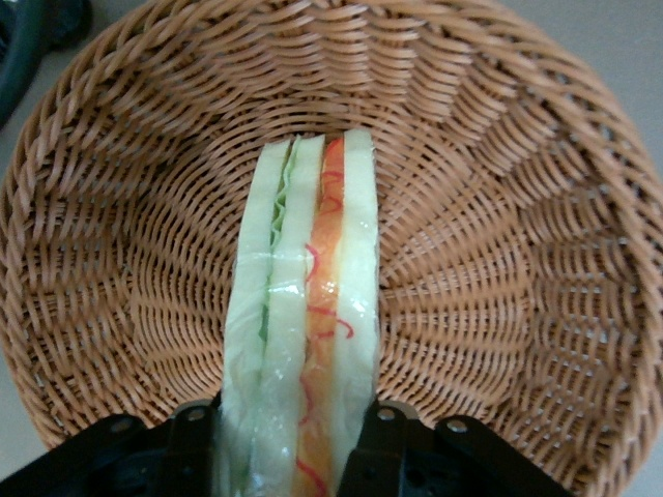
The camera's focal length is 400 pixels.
> Nearer to camera: point (85, 342), or point (236, 342)?
point (236, 342)
> Nearer to camera: point (183, 92), or point (503, 479)?
point (503, 479)
> Could you estimate how far point (227, 299) is from the camera? Give it in millimeters. Just the number.
213
